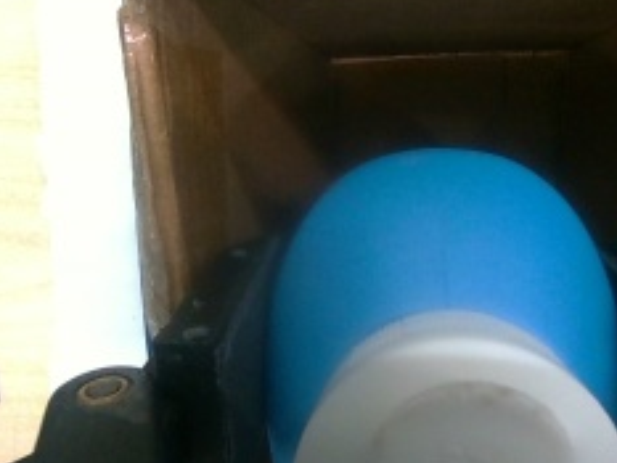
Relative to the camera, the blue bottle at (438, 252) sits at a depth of 0.080 m.
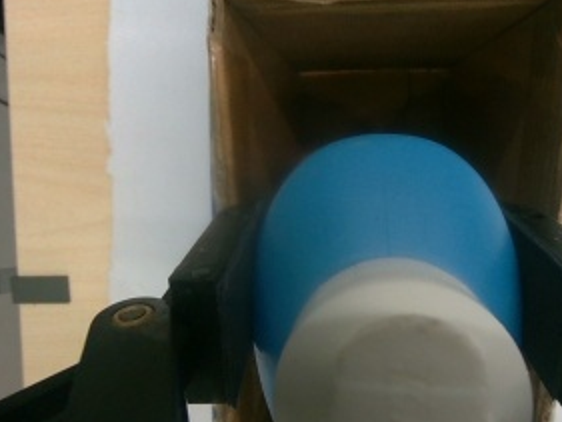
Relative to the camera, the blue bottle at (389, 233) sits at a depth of 0.076 m.
